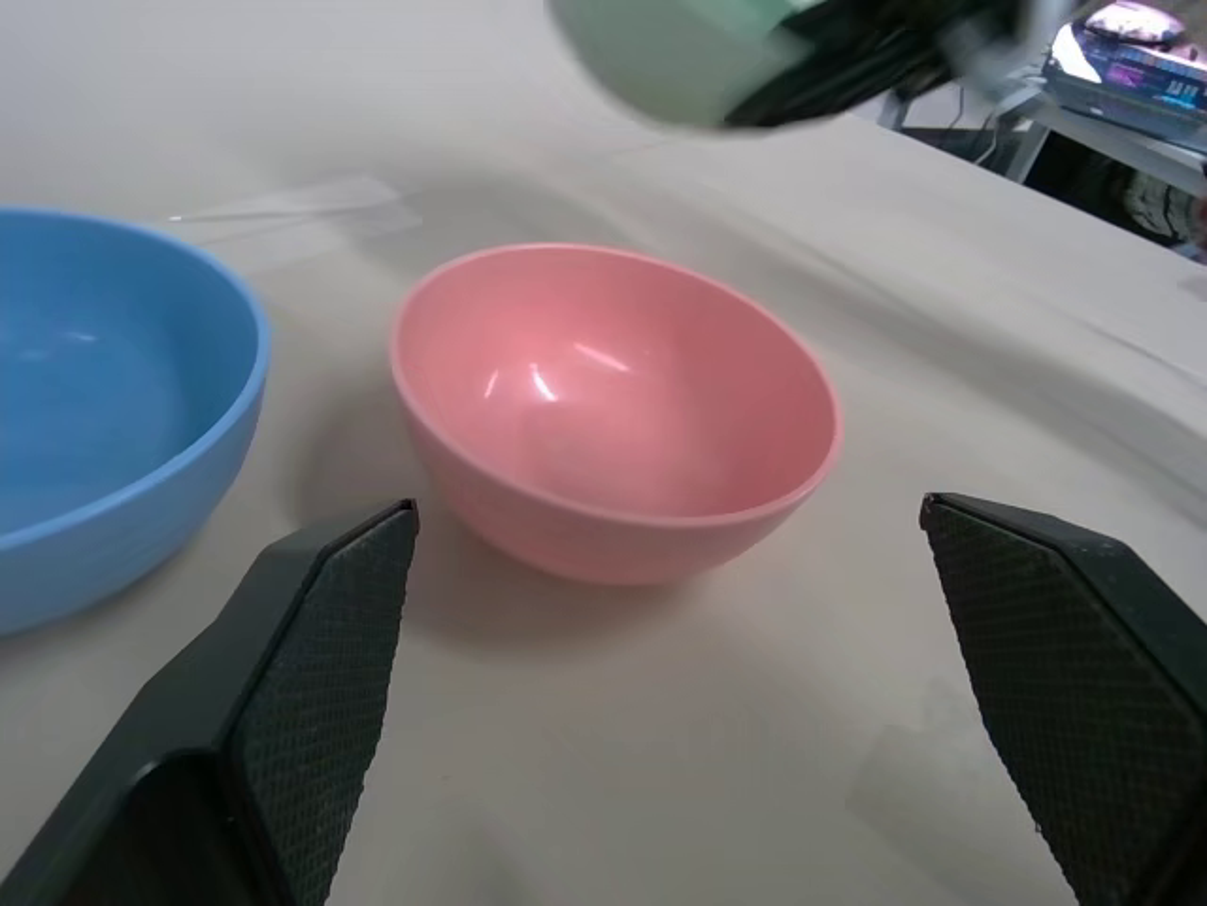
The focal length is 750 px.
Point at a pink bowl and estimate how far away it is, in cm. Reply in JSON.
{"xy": [613, 406], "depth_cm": 28.8}
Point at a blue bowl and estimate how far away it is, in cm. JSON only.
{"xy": [104, 395], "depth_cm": 22.8}
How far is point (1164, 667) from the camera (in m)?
0.062
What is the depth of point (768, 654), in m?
0.225
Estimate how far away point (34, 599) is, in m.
0.153
